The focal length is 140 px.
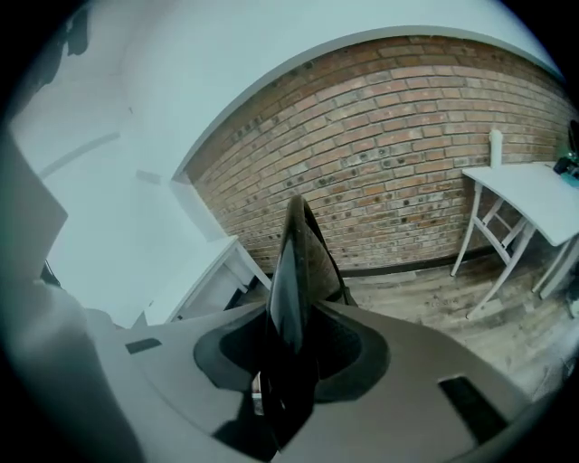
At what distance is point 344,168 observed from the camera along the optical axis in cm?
62.5

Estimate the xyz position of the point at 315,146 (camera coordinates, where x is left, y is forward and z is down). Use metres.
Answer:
(-0.109, 0.603, -0.428)

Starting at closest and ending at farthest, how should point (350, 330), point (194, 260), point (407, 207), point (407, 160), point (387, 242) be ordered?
point (350, 330) < point (407, 160) < point (407, 207) < point (387, 242) < point (194, 260)

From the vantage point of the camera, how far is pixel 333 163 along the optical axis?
626mm

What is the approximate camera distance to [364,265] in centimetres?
96.2

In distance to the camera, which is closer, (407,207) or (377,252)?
(407,207)

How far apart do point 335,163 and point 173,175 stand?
1164 mm

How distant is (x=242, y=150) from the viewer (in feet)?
2.371

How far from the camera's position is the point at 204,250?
0.932 metres

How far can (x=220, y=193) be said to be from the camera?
3.227ft

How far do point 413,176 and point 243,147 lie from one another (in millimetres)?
935

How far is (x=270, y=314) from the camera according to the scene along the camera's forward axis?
0.092m

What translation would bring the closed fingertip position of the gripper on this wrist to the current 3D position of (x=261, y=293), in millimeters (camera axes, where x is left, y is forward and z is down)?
(329, 1242, 579)

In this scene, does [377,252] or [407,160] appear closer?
[407,160]

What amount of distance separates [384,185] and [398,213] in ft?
0.625

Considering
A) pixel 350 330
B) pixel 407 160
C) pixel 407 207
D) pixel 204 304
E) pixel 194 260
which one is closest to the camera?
pixel 350 330

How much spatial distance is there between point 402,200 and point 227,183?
1107 millimetres

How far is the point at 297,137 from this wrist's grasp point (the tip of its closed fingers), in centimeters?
72.6

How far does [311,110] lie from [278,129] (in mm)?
191

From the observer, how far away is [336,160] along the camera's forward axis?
61.4 cm

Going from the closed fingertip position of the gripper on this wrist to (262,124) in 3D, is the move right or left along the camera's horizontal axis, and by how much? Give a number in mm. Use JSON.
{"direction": "left", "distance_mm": 152}

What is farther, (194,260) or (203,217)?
(203,217)

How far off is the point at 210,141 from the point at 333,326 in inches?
43.37

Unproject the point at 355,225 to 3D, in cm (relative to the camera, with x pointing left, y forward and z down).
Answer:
(-37.9, 79.5, -4.6)

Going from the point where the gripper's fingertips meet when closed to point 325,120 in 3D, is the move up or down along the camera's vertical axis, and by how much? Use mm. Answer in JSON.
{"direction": "up", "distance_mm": 571}

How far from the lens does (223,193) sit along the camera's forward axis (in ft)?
3.178

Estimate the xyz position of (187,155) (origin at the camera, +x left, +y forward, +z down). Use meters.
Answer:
(0.693, 0.699, -0.515)
